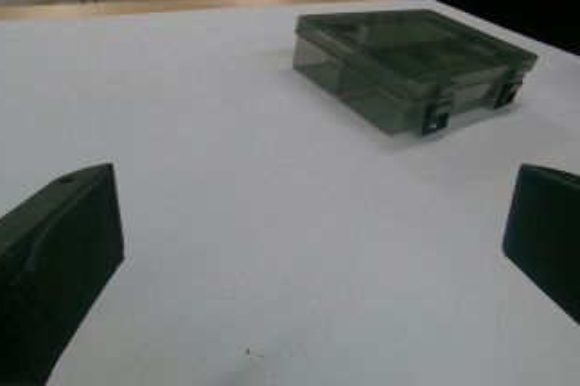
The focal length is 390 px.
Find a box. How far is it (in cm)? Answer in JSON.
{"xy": [415, 69], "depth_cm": 28.8}
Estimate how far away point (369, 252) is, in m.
0.199
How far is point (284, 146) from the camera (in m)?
0.261
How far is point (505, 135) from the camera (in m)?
0.323
